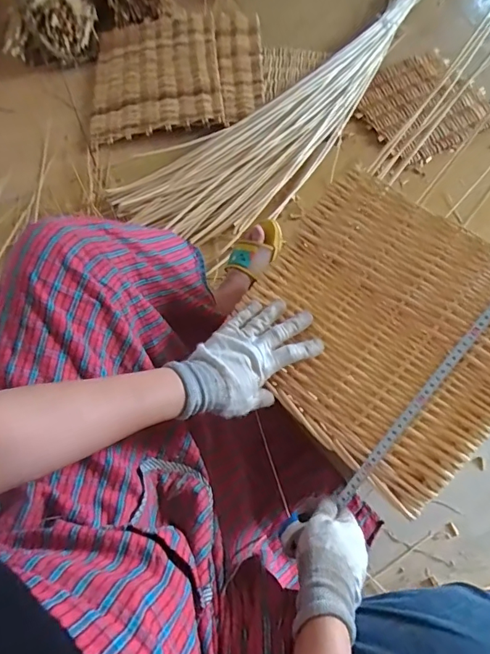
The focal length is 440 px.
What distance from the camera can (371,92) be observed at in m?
1.128

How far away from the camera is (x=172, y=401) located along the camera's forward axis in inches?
17.92

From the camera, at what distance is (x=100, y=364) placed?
1.639 ft

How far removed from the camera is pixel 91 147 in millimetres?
1094

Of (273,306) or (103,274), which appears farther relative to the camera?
(273,306)

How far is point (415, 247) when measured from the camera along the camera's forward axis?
54.2cm

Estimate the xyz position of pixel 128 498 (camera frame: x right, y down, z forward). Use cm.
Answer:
(-12.2, 17.7, 48.0)

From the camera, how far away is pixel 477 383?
514mm

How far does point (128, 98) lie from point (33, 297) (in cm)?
87.2

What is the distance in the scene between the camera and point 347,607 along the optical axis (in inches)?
16.34

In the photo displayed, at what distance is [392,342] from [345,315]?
66 mm

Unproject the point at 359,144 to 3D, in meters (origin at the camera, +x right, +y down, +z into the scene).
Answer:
(0.300, -0.481, 1.125)

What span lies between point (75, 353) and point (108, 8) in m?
1.243

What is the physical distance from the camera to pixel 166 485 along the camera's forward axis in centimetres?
55.3

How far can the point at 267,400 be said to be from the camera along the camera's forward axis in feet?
1.853

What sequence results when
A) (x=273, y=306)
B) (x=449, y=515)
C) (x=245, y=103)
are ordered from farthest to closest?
(x=245, y=103)
(x=449, y=515)
(x=273, y=306)

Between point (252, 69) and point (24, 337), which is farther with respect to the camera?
point (252, 69)

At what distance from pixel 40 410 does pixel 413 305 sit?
0.423 m

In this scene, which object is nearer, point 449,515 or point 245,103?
point 449,515

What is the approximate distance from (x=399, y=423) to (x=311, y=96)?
894 millimetres

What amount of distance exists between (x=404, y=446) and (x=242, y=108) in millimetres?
946

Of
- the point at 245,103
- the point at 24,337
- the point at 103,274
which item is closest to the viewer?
the point at 24,337

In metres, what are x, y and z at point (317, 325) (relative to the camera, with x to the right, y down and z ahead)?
(0.094, -0.003, 0.575)
